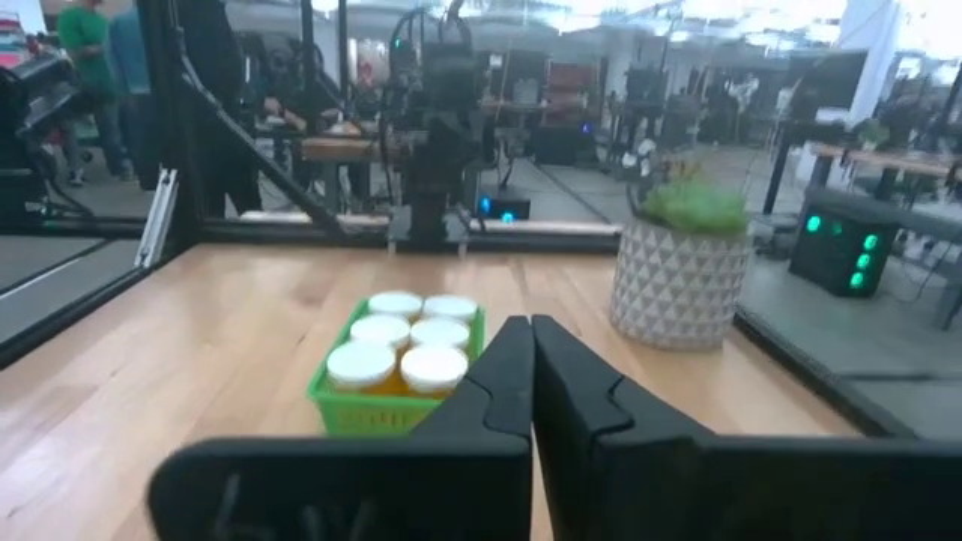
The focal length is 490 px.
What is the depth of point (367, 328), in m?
0.373
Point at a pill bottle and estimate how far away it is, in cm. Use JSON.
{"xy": [393, 302], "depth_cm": 41.6}
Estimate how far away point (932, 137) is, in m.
3.014
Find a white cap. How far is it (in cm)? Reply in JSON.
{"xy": [432, 362], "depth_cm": 33.4}
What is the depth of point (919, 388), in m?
2.178
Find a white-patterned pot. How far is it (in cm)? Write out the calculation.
Position in the image: (680, 272)
Endpoints: (615, 279), (737, 296)
Size in pixels = √((737 - 615)² + (296 - 279)²) = 123 px
Real size ≈ 12.2 cm
Depth = focal length × real size / size in pixels = 490 × 12.2 / 123 = 48.6 cm
